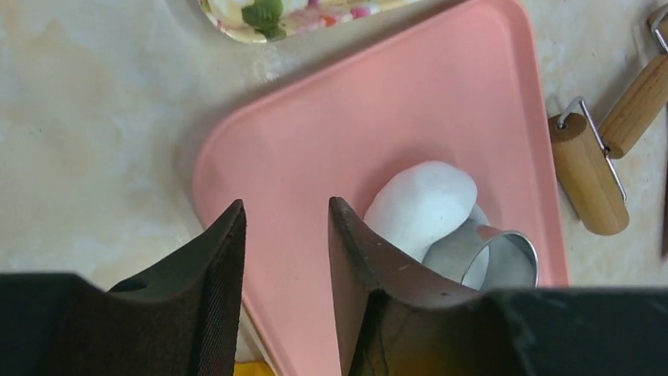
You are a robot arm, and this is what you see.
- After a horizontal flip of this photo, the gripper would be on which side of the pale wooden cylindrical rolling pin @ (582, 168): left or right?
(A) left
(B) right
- B
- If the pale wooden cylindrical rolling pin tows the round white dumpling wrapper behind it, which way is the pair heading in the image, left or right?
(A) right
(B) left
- A
